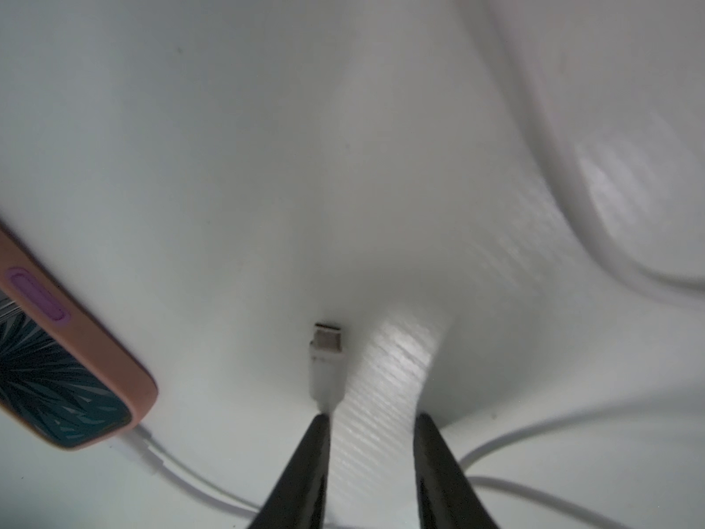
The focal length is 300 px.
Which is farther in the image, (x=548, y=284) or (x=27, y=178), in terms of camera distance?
(x=27, y=178)

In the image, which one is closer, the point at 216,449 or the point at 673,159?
the point at 673,159

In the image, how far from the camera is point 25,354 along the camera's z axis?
0.118 meters

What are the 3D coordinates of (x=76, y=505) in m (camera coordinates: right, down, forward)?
(-0.169, 0.138, 0.196)

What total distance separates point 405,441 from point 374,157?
0.087m

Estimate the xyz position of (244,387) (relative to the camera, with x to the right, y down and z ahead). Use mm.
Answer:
(-38, 41, 109)

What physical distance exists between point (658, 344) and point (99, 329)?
169 millimetres

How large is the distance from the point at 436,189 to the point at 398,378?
5.4 centimetres

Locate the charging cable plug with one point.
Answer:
(327, 362)

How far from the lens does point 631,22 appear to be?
45 mm

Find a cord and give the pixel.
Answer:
(150, 454)

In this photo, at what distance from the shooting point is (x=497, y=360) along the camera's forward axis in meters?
0.078

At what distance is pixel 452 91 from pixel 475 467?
0.105 meters

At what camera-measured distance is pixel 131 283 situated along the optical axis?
3.99 inches

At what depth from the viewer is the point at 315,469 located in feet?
0.242

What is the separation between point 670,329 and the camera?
63mm

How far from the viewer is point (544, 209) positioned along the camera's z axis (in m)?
0.060

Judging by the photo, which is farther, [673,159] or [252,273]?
[252,273]

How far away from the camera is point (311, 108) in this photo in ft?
0.209
